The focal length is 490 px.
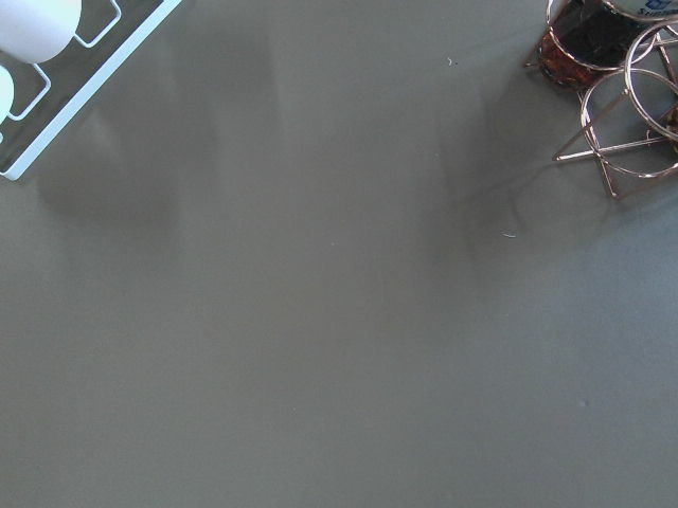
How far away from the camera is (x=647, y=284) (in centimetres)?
39.3

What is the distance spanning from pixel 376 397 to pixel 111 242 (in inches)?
9.55

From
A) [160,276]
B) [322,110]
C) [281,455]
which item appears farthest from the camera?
[322,110]

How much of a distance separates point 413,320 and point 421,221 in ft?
0.263

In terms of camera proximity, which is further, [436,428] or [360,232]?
[360,232]

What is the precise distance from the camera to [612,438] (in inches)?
14.56

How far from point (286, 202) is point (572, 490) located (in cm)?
30.9

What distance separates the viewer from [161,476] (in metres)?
0.362

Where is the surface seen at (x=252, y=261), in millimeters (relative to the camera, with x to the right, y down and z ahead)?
(-69, 4, 394)

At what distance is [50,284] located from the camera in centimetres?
38.8

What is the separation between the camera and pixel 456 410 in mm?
373

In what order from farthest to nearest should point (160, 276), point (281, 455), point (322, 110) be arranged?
point (322, 110) > point (160, 276) > point (281, 455)

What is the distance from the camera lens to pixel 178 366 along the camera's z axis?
1.237ft

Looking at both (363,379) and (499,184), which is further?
(499,184)

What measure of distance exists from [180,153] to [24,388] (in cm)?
21.8

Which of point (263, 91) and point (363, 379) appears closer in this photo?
point (363, 379)

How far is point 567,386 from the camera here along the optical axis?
1.237 feet

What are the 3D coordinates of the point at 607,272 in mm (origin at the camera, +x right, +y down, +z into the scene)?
(215, 13, 395)

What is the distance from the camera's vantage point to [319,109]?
420mm

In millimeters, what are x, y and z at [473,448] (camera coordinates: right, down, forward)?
(100, 143, 368)

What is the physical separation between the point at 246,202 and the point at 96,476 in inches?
9.21

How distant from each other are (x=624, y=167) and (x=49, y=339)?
1.591ft

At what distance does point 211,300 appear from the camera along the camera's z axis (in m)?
0.387
